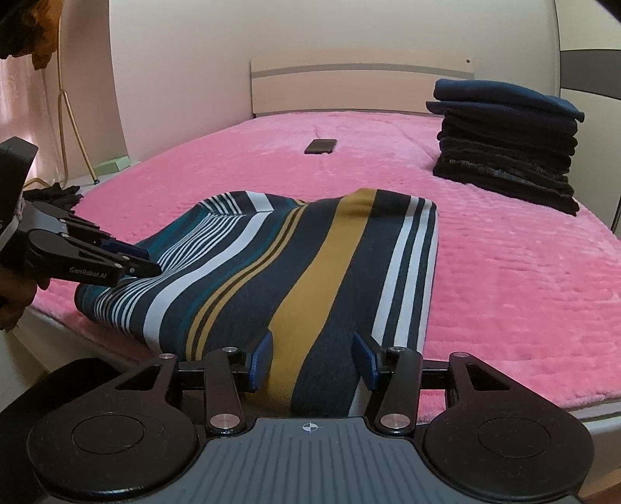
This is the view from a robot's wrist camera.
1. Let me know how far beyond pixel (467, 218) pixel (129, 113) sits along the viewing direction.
458 mm
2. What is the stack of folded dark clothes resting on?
The stack of folded dark clothes is resting on the bed.
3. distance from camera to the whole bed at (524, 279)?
265 mm
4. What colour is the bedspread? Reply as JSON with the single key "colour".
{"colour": "pink"}
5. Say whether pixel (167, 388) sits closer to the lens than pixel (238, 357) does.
yes
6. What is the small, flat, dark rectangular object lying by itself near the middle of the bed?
It looks like a mobile phone.
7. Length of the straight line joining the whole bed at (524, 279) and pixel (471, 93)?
401 mm
